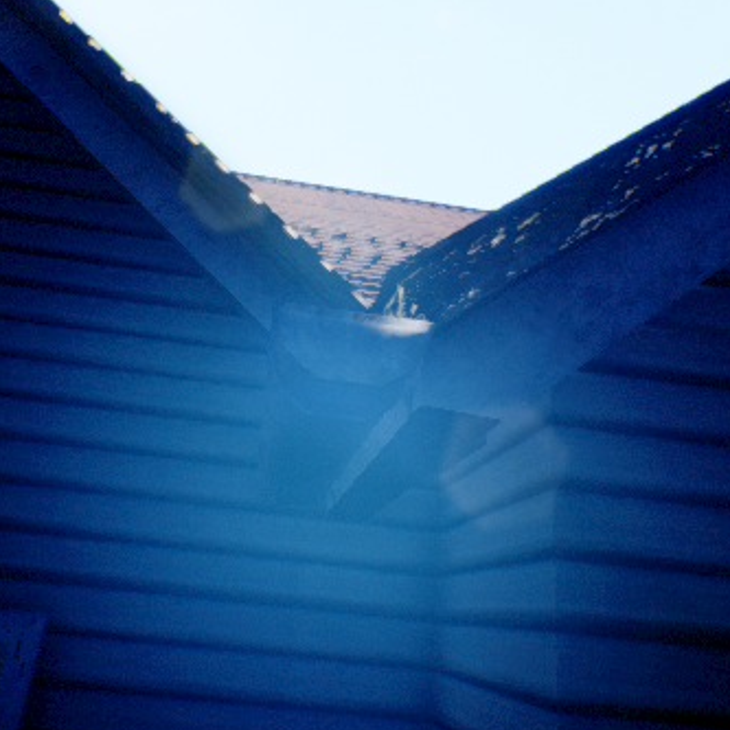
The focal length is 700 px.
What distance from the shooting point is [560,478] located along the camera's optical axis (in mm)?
1856

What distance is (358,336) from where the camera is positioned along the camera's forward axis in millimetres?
1164

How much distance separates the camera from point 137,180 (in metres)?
2.75

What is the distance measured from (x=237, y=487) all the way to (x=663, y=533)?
1616mm

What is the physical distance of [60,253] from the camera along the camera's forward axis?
9.96ft

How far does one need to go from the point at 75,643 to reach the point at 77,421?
0.81 metres

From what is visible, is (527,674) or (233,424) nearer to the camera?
(527,674)

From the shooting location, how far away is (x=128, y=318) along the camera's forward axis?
2992mm

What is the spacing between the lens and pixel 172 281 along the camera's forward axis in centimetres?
308

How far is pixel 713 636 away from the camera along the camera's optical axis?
1.79 m

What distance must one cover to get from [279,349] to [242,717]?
75.4 inches

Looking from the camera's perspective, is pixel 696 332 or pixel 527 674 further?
pixel 696 332

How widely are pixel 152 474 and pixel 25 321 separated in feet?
2.83

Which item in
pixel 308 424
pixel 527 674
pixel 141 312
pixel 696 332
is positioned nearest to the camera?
pixel 308 424

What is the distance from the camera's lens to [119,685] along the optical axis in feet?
8.46

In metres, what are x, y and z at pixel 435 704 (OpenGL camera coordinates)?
(0.25, -1.22, -2.68)

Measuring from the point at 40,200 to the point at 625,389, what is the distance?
260cm

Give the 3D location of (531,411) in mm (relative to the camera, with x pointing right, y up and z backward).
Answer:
(472, -122, -2041)

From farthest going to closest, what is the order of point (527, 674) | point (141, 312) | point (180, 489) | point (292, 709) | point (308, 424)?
point (141, 312) → point (180, 489) → point (292, 709) → point (527, 674) → point (308, 424)

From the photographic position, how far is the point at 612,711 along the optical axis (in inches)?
67.0

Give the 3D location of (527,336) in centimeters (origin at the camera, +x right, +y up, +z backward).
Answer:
(31, 6, -138)

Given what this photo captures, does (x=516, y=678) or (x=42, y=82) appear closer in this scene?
(x=516, y=678)

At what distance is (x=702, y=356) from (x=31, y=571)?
2412 millimetres
